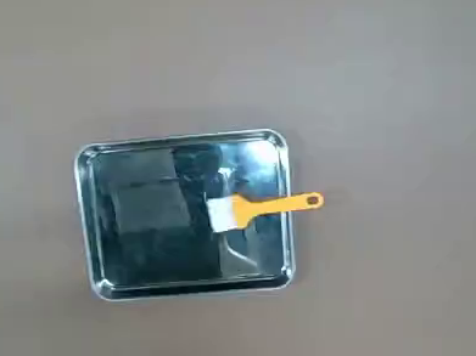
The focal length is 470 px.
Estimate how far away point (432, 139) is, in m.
0.59
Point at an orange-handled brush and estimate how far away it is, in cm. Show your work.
Location: (231, 212)
Edge pixels: (210, 216), (323, 199)
Apparent size = √((323 - 210)² + (216 - 199)²) = 114 px
True size ≈ 14.6 cm
Distance = focal length × true size / apparent size = 470 × 14.6 / 114 = 60.2 cm
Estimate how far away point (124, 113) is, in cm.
59.5
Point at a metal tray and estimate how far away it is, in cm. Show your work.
Location: (145, 190)
Edge pixels: (179, 137), (191, 292)
Apparent size = √((191 - 179)² + (292 - 137)²) = 155 px
True size ≈ 20.3 cm
Distance = focal length × true size / apparent size = 470 × 20.3 / 155 = 61.6 cm
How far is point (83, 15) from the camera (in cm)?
57.7
